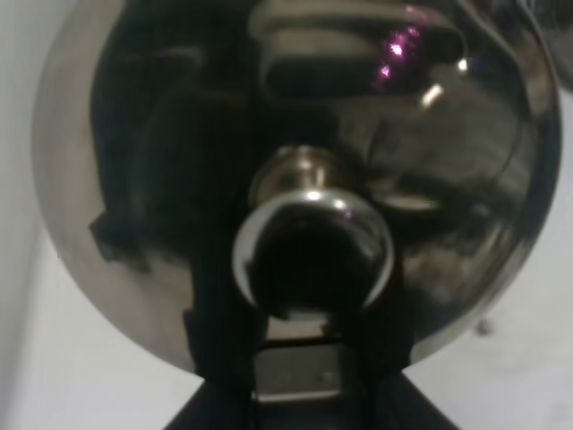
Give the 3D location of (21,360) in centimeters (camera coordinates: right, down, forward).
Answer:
(-22.4, 12.6, 46.9)

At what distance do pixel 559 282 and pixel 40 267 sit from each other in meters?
0.377

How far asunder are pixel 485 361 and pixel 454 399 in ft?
0.090

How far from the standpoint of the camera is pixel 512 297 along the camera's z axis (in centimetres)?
25.2

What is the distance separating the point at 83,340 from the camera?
0.425 metres

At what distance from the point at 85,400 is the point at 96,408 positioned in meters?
0.012

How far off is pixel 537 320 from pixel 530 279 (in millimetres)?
19

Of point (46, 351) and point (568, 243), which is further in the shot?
point (46, 351)

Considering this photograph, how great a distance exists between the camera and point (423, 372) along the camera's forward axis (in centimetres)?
28.1

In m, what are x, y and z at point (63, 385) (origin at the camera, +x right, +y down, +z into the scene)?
(-0.179, 0.139, 0.445)

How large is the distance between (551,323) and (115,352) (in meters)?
0.300

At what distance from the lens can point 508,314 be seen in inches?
9.98

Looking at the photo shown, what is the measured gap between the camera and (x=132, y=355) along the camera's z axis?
401 millimetres

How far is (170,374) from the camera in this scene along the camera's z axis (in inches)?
15.28

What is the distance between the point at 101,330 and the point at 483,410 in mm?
277

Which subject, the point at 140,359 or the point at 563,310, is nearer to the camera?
the point at 563,310

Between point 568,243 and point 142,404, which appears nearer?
point 568,243

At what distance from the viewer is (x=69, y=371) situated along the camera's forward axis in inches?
17.24

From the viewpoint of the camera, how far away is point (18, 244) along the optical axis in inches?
18.10

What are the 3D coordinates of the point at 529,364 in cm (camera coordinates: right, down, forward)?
(11.2, 6.9, 25.2)

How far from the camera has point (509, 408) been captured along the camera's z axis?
25.9 cm
